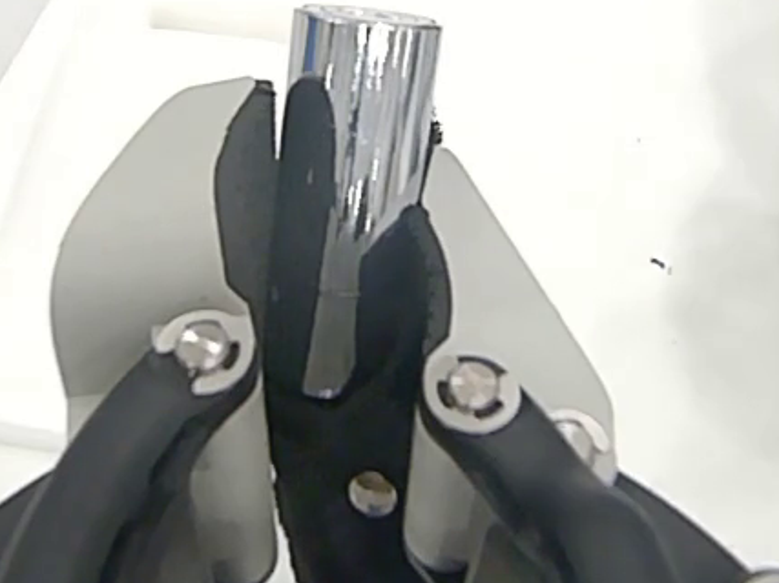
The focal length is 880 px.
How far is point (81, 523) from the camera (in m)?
0.075
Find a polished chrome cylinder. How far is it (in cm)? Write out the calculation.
Pixel: (371, 61)
Edge pixels: (335, 392), (368, 9)
Apparent size = sqrt((368 - 335)**2 + (392 - 9)**2) = 384 px
Physical size ~ 5.1 cm
Depth = focal length * physical size / apparent size = 880 * 5.1 / 384 = 11.7 cm
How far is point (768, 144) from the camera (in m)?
0.505
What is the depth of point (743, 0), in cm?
56.0
